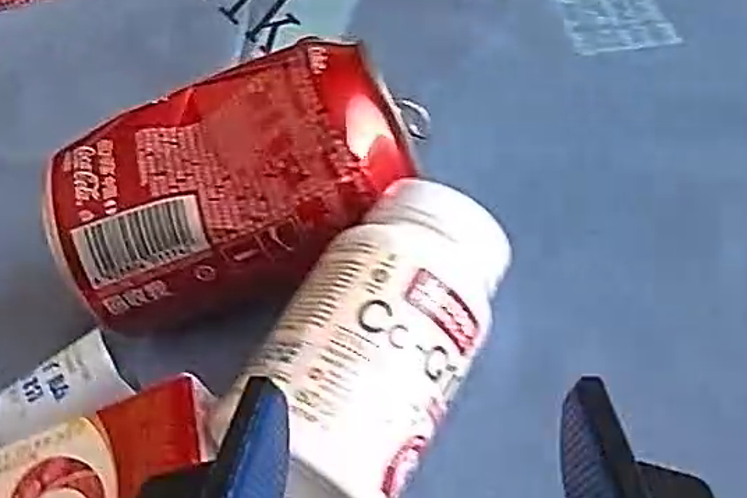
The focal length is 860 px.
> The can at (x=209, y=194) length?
Probably 4.3 inches.
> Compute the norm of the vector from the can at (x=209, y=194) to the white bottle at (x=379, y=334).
3.1 inches or so.
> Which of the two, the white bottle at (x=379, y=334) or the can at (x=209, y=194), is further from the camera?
The farther one is the can.
